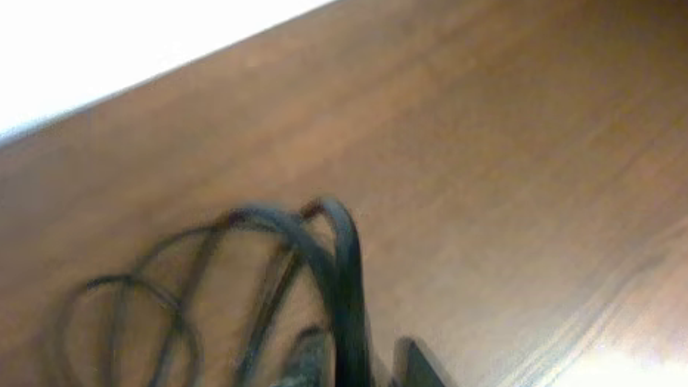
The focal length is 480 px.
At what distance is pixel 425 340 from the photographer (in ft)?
1.257

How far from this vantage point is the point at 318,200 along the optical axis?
1.363ft

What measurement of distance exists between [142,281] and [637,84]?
575 mm

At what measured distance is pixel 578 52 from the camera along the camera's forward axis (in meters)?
0.560

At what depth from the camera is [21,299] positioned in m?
0.343

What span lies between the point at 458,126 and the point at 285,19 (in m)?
0.206

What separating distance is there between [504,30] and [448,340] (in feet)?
1.199

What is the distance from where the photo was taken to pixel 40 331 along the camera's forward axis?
1.104ft

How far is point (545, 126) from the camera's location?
0.501 metres

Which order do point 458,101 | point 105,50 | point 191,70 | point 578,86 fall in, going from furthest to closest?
point 578,86
point 458,101
point 191,70
point 105,50

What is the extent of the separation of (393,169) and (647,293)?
0.272 m

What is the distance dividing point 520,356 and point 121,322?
0.311 m

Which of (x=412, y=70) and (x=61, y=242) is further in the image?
(x=412, y=70)

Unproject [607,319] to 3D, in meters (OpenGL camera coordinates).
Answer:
(0.240, -0.115, -0.421)

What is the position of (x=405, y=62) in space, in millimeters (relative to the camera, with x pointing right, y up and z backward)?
(65, 137, -498)

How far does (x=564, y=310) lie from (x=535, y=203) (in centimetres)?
10.5

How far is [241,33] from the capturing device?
467 mm

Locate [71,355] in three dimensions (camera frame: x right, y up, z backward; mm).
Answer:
(-184, -110, -334)

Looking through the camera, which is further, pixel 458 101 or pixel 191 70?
pixel 458 101

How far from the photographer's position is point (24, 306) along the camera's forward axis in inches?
13.43

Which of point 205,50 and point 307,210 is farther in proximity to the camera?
point 205,50

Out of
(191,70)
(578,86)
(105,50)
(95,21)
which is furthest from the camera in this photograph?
(578,86)

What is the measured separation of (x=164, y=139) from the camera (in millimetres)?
411
